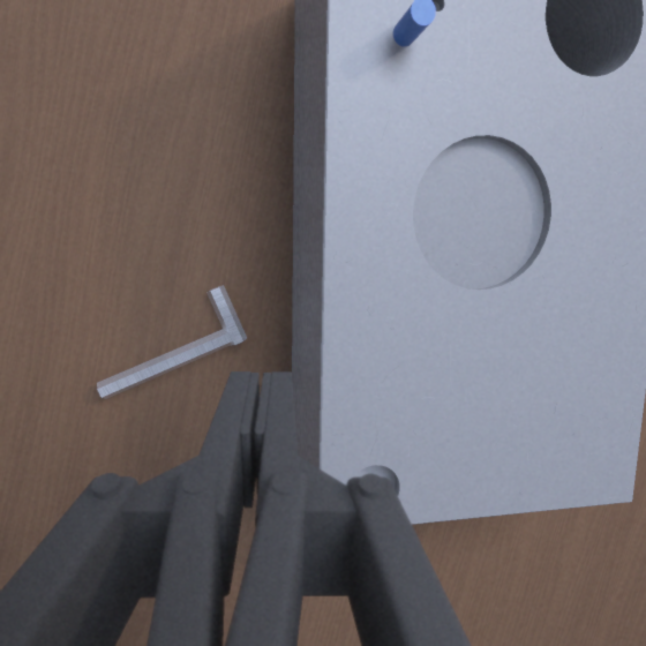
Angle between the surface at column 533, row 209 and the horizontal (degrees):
0
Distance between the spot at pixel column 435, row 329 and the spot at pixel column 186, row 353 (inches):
4
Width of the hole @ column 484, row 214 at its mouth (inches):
2
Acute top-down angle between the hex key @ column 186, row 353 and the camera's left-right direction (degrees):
22
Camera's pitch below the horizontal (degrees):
76
